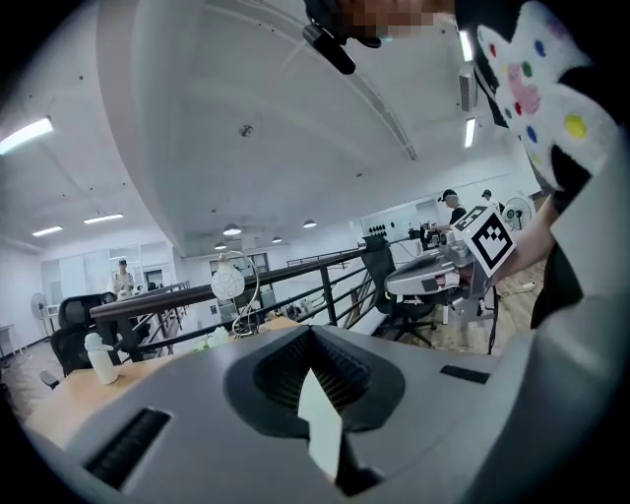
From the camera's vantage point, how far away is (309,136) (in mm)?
2664

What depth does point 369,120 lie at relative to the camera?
2.418 metres

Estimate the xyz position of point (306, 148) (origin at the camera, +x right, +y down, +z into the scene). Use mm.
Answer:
(-159, -2404, 3010)

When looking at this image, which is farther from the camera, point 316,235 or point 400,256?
point 316,235

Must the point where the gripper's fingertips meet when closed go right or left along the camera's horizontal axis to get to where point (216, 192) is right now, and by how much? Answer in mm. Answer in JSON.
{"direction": "left", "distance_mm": 2691}

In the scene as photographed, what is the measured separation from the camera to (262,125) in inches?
82.94

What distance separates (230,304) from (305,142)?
7638 millimetres

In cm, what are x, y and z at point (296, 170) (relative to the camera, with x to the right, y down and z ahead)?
(-46.3, -225.3, 378.3)

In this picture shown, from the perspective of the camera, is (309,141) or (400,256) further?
(309,141)

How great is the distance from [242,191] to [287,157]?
171.5 cm

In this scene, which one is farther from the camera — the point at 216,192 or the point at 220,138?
the point at 216,192

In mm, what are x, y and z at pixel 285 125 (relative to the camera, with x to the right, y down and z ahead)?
(-516, -2379, 2258)

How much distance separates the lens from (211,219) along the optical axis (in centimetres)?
475.4

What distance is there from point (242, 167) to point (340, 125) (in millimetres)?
2363

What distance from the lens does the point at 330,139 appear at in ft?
9.411

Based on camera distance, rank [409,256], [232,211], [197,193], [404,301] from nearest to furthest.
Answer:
[404,301] → [409,256] → [197,193] → [232,211]

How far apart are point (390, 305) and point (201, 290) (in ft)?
4.818

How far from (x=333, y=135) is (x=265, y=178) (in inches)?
81.62

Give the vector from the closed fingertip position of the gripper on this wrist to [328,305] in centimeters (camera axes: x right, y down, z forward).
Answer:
(12.6, 43.5, 119.3)

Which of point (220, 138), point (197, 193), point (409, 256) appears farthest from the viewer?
point (197, 193)

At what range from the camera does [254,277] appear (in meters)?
0.878

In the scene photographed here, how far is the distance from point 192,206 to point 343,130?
14.845 feet

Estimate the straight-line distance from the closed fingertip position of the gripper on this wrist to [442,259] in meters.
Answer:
0.212

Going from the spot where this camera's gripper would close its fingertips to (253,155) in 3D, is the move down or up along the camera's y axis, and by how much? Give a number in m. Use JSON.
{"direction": "up", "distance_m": 2.159}

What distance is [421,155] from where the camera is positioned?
3.696 meters

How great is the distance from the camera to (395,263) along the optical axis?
1769 mm

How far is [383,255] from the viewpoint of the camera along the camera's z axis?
1.634 meters
